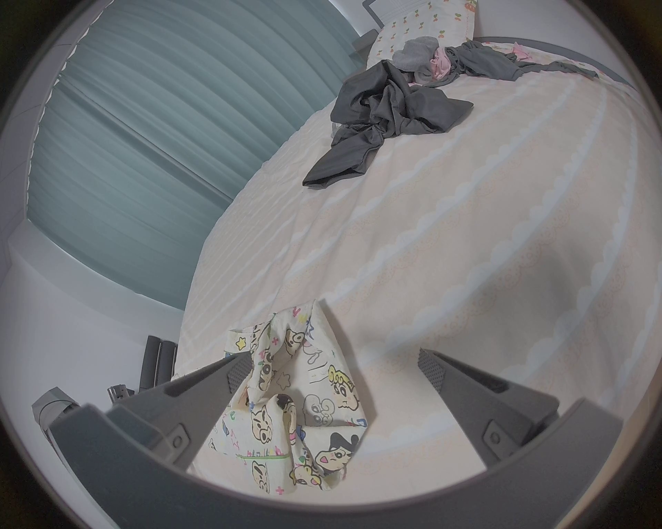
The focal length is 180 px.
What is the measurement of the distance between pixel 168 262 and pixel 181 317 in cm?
79.1

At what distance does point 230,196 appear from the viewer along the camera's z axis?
1308mm

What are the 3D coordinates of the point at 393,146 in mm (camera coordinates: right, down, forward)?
(108, -203, 261)

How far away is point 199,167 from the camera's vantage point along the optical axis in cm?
107.0

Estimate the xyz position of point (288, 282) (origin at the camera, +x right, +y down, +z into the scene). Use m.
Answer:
(-0.063, 0.026, 0.267)

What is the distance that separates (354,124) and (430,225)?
0.974 ft

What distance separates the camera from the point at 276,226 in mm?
403

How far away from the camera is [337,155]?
1.017 ft

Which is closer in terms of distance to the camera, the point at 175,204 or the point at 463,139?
the point at 463,139

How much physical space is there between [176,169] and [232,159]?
47.5 centimetres

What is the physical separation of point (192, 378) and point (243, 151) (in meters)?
1.528

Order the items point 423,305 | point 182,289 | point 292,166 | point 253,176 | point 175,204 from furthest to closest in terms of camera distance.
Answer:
point 182,289 → point 175,204 → point 253,176 → point 292,166 → point 423,305

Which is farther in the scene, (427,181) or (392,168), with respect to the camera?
(392,168)

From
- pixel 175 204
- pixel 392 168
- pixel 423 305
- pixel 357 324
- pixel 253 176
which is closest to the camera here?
pixel 423 305

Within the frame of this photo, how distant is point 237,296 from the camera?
38.0cm

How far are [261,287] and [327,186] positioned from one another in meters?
0.229

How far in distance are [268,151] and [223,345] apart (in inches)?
54.28

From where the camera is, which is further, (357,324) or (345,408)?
(357,324)

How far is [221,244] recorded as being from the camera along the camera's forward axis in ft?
2.424

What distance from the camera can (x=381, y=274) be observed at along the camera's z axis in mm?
179

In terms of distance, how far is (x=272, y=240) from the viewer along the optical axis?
0.380 metres

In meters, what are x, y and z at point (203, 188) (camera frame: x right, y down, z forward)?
(-1.029, -0.616, 1.190)

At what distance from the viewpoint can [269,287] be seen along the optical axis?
0.305 m
